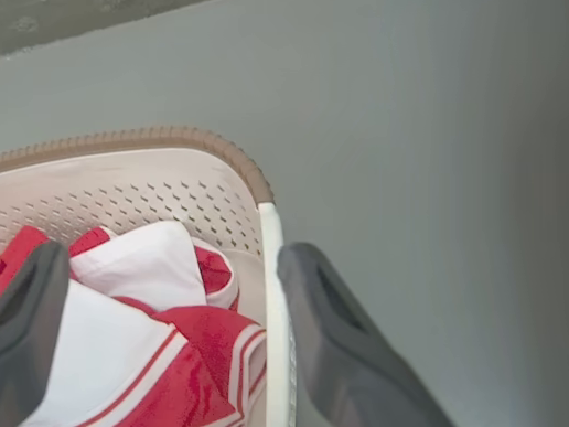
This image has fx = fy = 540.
The estimated depth of the basket located at column 70, row 147 from the camera is 0.329 meters.
The estimated depth of the spot at pixel column 64, row 405 from the camera is 0.330 meters.
The estimated depth of the spot at pixel column 20, row 139 from the camera is 0.521 meters.
The estimated depth of the spot at pixel column 500, row 159 from the camera is 0.415 meters.
The estimated depth of the spot at pixel column 17, row 317 from the camera is 0.082 meters.
The estimated depth of the spot at pixel column 71, row 60 from the camera is 0.549 meters.
The spot at pixel column 517, row 307 lies at roughly 0.375 meters from the camera.
The distance between the camera and the spot at pixel column 19, row 67 comes out to 0.562 meters.
